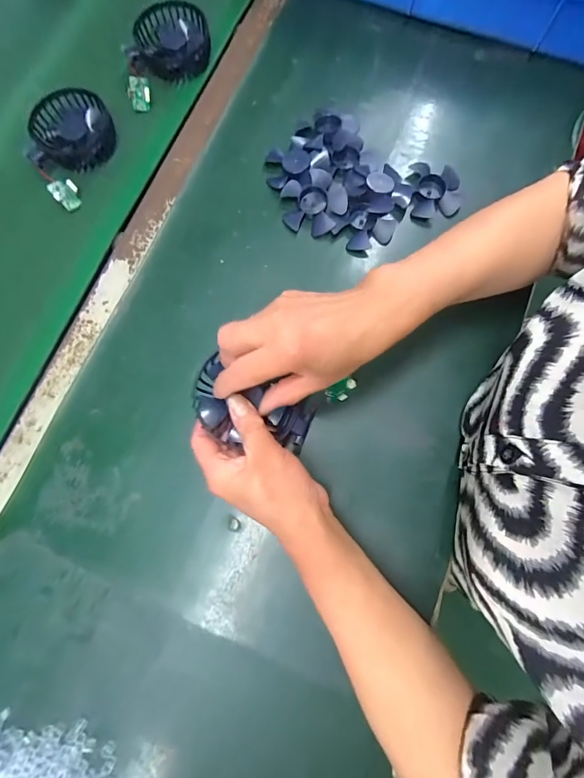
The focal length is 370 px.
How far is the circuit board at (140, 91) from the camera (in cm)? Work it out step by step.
Opposite edges: (139, 76), (139, 113)
Real span: about 4.5 cm
Apparent span = 113 - 76 = 37 px
Depth = focal length * real span / apparent span = 370 * 4.5 / 37 = 45.0 cm
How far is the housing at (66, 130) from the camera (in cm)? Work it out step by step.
Opposite edges: (27, 129), (116, 130)
Real span: about 10.4 cm
Apparent span = sqrt((116 - 27)^2 + (130 - 129)^2) = 89 px
Depth = focal length * real span / apparent span = 370 * 10.4 / 89 = 43.2 cm
